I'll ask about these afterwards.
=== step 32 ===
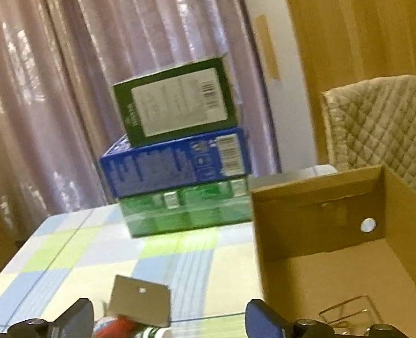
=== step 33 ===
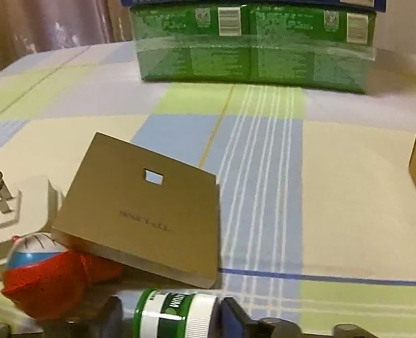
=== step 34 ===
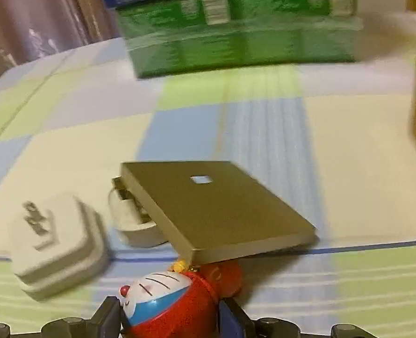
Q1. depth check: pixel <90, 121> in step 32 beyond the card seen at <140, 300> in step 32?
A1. yes

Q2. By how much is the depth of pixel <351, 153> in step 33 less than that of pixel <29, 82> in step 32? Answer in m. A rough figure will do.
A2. 1.3 metres

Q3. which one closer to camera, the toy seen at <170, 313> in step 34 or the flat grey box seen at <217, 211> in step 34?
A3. the toy

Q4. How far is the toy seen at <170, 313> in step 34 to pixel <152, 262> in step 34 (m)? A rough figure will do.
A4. 0.1 metres

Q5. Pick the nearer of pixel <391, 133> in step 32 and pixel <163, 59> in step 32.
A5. pixel <391, 133> in step 32

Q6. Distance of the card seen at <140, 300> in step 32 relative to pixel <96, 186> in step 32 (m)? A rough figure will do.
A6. 1.4 metres

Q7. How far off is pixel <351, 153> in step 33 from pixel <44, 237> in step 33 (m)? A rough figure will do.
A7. 0.2 metres

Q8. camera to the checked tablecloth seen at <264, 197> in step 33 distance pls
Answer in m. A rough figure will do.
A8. 0.2 metres

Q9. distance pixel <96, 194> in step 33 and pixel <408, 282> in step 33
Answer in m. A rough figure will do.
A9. 0.2 metres

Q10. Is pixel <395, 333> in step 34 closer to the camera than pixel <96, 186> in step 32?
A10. yes

